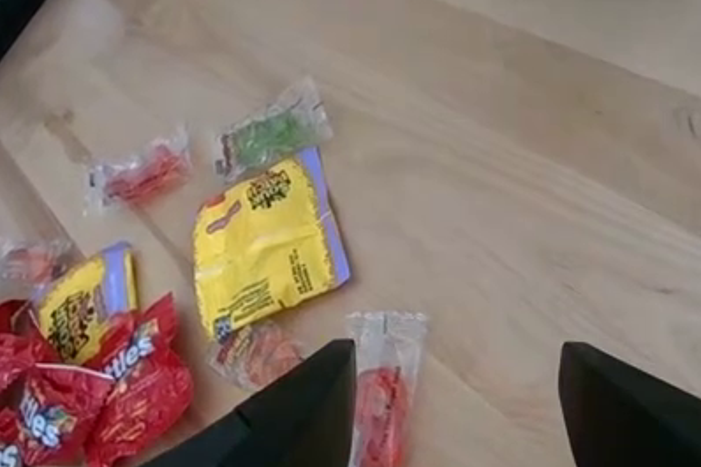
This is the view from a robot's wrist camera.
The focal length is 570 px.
Input: If I nudge the red candy packet @ (66, 390) away from the yellow candy packet @ (270, 258), which way does it travel in the photo, right or left?
Output: left
Input: A box must be placed so both the red candy packet @ (66, 390) and the yellow candy packet @ (270, 258) are to its left in the image. Which one should it sit just beside, the red candy packet @ (66, 390) or the yellow candy packet @ (270, 258)?
Output: the yellow candy packet
